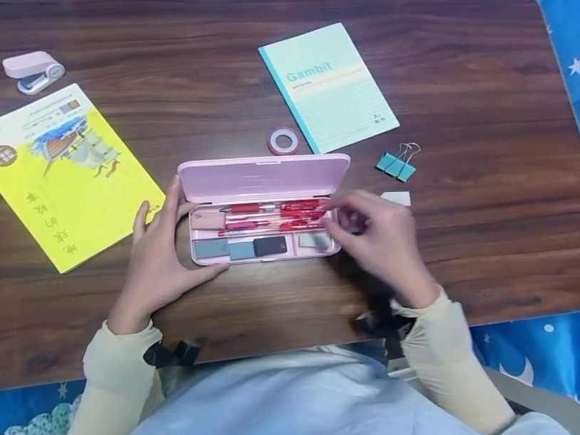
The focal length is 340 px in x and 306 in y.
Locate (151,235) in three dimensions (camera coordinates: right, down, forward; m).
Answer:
(-0.163, 0.024, 0.392)

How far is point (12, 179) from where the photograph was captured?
1.390ft

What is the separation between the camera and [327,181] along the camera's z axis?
0.474 metres

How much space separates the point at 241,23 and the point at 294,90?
0.150 meters

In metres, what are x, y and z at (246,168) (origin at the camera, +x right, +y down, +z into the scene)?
(-0.057, -0.070, 0.442)

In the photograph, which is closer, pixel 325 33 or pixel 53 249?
pixel 53 249

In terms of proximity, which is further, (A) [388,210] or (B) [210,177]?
(B) [210,177]

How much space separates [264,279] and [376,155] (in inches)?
10.38

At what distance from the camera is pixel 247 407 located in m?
0.356

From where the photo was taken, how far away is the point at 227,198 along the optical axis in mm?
458

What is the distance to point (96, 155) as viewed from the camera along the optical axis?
1.469ft

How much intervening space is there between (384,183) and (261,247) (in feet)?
0.701

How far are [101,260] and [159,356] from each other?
15.8 centimetres

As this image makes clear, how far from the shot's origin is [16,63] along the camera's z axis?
41.1cm

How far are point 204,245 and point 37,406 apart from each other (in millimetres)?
378

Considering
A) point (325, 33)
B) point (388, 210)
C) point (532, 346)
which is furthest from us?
point (532, 346)

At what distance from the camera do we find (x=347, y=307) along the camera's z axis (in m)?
0.472

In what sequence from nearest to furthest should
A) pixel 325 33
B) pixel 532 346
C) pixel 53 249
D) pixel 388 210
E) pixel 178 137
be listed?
pixel 388 210
pixel 53 249
pixel 178 137
pixel 325 33
pixel 532 346

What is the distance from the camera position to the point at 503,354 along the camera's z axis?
738mm

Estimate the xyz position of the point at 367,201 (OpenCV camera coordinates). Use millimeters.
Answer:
(85, -19, 382)

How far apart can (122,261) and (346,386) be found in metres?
0.331

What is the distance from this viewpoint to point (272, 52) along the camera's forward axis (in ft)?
1.715

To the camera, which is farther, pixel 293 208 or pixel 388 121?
pixel 388 121
